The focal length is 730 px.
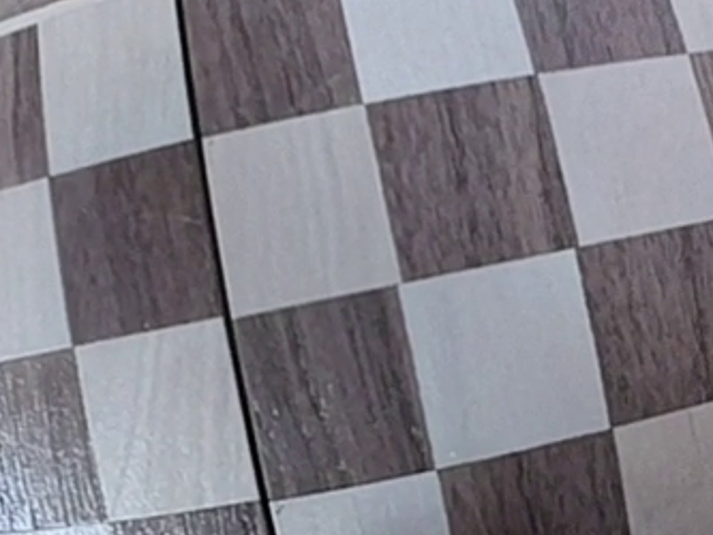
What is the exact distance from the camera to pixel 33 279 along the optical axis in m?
0.119

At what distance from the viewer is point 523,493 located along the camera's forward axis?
0.112 metres

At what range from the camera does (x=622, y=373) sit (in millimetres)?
114

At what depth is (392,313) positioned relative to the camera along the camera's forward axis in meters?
0.116

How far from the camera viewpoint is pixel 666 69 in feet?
0.389

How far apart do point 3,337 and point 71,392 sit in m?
0.017

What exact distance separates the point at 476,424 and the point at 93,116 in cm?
8.4

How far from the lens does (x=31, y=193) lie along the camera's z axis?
0.121 metres

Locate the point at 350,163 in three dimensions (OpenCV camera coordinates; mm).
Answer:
(-1, -17, 119)

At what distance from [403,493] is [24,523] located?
68 millimetres

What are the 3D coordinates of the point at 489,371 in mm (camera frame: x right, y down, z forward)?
(21, 17, 115)

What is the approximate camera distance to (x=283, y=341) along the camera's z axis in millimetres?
116

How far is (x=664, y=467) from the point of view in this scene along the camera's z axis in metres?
0.112

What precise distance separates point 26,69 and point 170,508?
8.3cm

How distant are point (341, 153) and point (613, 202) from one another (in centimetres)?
4.6

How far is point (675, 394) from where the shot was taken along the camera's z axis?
11.3 cm

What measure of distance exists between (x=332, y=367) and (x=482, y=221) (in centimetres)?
3.4

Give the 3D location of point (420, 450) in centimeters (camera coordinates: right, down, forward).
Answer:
(1.0, 2.9, 11.4)
